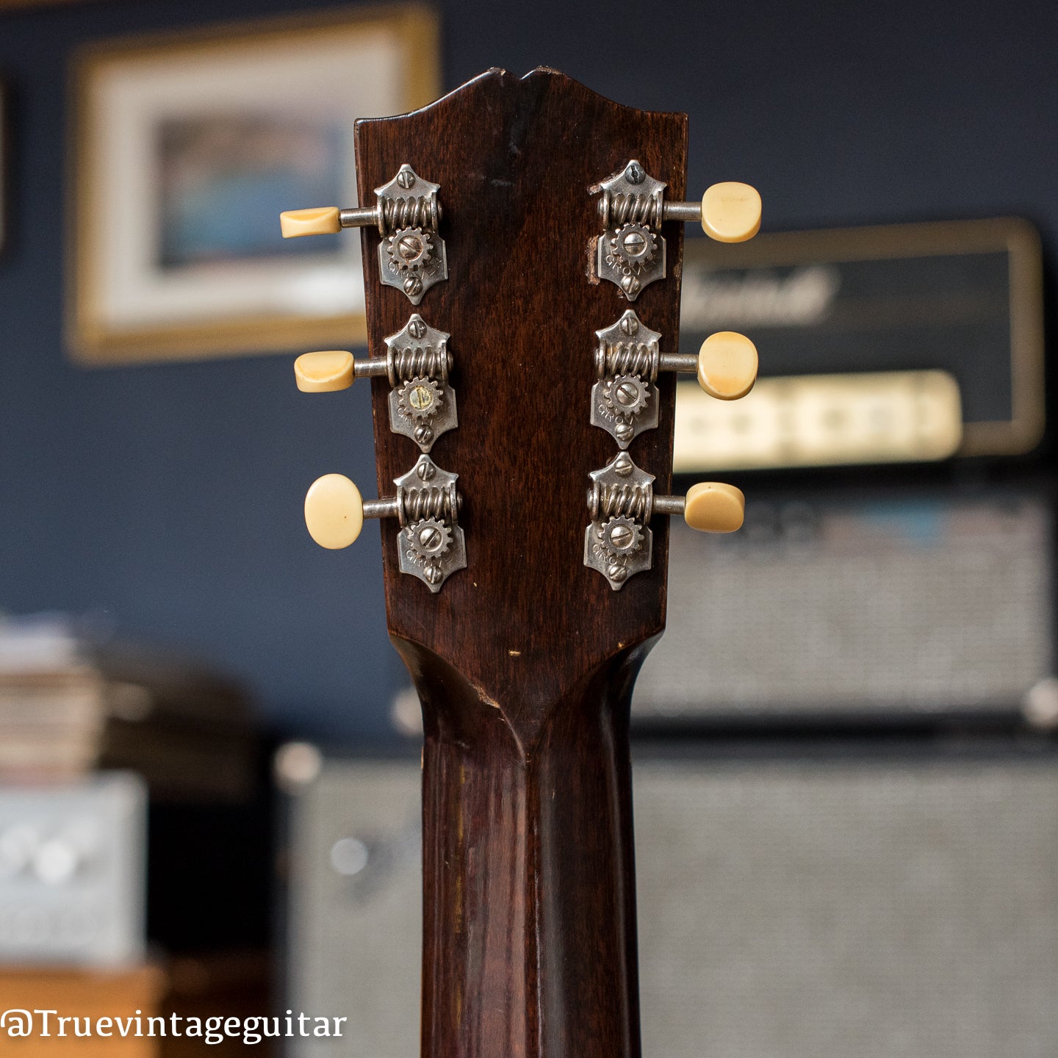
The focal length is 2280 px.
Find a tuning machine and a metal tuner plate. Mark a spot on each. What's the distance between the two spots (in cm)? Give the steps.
Tuning machine: at (643, 366), depth ≈ 57.0 cm
Metal tuner plate: at (430, 524), depth ≈ 57.1 cm
Gap in the image plane ≈ 6.7 cm
Depth gap = 57.1 - 57.0 = 0.1 cm
Distance = √(gap in the image plane² + depth gap²) = √(6.7² + 0.1²) = 6.7 cm
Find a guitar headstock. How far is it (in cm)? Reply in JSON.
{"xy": [523, 381], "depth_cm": 57.5}
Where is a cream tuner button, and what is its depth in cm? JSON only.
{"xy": [333, 511], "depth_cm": 57.4}
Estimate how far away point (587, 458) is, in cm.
57.5
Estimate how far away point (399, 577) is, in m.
0.58
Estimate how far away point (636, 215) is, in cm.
56.7
